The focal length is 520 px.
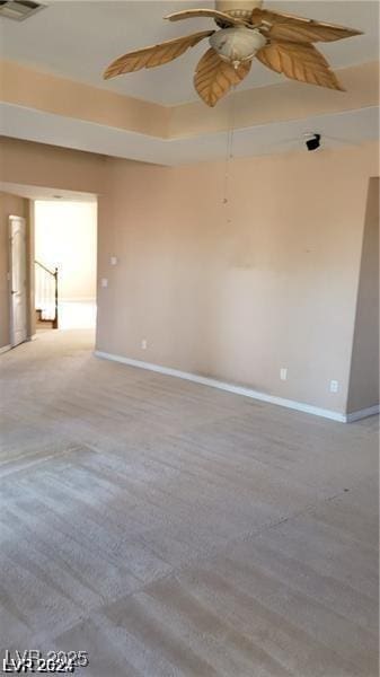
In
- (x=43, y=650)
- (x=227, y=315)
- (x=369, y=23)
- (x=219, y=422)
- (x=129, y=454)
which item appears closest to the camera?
(x=43, y=650)

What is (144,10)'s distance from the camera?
2.87 metres

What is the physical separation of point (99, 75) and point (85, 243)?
10.6 meters

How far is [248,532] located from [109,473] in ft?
3.72

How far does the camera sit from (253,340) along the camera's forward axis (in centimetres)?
574

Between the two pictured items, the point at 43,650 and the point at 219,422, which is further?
the point at 219,422

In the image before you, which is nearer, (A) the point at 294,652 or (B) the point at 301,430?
(A) the point at 294,652

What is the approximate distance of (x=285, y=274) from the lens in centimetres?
536

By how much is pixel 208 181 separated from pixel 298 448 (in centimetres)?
326

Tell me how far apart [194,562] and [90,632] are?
67 centimetres

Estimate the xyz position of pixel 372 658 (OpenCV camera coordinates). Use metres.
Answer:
(0.71, 1.25, 2.04)

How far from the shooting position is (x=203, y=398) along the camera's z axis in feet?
18.4

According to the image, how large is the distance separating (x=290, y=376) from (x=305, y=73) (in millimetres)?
3357

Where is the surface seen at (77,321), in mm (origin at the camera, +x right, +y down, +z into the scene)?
(-2331, -361, 10844)

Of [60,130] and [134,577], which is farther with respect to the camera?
[60,130]

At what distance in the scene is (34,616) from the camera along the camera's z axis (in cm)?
221

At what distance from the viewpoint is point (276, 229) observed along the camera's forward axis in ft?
17.7

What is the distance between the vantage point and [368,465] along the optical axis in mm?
3947

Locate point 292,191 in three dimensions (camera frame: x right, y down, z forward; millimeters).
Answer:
(1019, -1461, 5207)

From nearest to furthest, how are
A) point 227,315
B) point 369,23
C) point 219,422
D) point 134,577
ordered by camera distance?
point 134,577, point 369,23, point 219,422, point 227,315

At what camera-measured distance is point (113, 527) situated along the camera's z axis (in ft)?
9.65

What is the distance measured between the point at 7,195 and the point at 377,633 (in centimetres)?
714

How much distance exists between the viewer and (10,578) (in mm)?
2463
